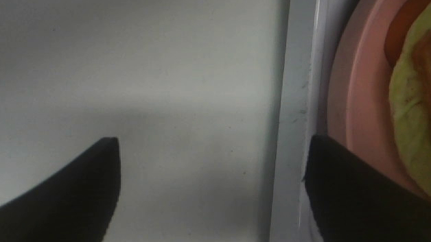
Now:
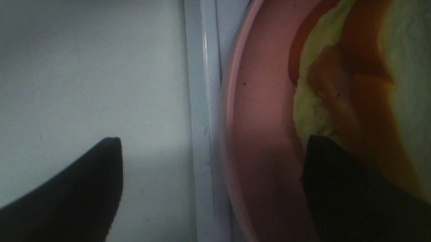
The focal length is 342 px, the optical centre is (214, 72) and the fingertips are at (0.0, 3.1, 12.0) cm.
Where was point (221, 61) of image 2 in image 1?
[327, 23]
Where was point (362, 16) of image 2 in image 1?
out of view
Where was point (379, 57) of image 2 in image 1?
out of view
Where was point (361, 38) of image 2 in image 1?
out of view
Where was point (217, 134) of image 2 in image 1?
[315, 88]
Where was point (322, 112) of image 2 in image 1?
[414, 85]
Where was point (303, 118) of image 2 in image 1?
[397, 87]
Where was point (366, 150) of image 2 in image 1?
out of view
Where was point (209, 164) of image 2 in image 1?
[304, 113]
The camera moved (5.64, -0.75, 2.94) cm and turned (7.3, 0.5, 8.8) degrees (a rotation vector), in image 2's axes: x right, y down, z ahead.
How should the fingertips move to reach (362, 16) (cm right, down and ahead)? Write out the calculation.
Same point in image 1: out of view, so can't triangulate
Depth by eye ≈ 15.9 cm
Right of the camera = (x - centre x) · depth / focal length = (362 - 214) · 15.9 / 342 = 6.9 cm
Down from the camera = (y - centre y) · depth / focal length = (16 - 72) · 15.9 / 342 = -2.6 cm
Offset = (right, down, depth) - fingertips = (6.9, -2.6, 15.9) - (0.0, 3.1, 12.0) = (6.9, -5.7, 3.9) cm
If I closed now, would that point be between the fingertips? no
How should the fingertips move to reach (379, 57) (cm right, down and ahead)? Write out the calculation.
Same point in image 1: out of view, so can't triangulate
Depth by eye ≈ 14.8 cm
Right of the camera = (x - centre x) · depth / focal length = (379 - 214) · 14.8 / 342 = 7.1 cm
Down from the camera = (y - centre y) · depth / focal length = (57 - 72) · 14.8 / 342 = -0.6 cm
Offset = (right, down, depth) - fingertips = (7.1, -0.6, 14.8) - (0.0, 3.1, 12.0) = (7.1, -3.7, 2.8) cm
If I closed now, would that point be between the fingertips? no
